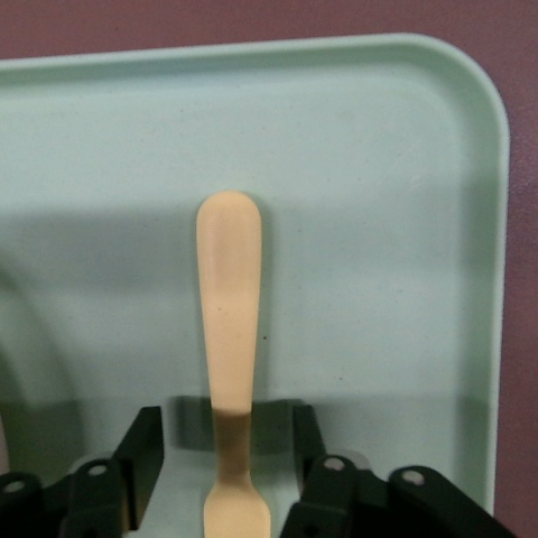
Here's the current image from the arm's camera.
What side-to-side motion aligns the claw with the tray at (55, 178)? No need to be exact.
61 millimeters to the left.

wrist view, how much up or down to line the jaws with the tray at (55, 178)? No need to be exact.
I'd say 93 millimeters up.

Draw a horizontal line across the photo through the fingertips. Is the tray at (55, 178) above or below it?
The tray at (55, 178) appears above the fingertips in the photo.

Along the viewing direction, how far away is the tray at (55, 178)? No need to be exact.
Approximately 154 millimeters.

